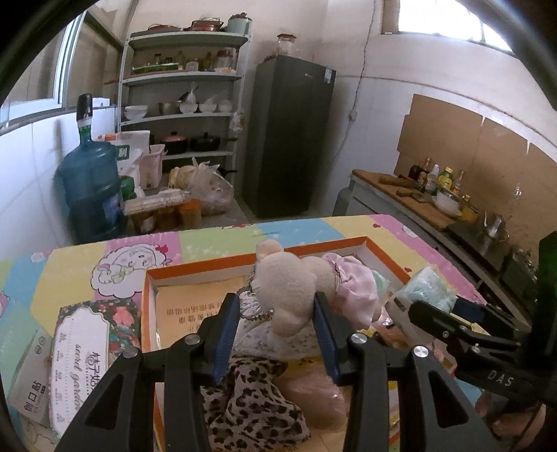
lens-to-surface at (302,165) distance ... 183 cm.
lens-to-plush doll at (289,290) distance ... 11 cm.
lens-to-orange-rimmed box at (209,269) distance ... 22 cm.
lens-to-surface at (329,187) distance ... 202 cm.
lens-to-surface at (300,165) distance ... 182 cm.
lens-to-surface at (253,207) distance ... 198 cm.
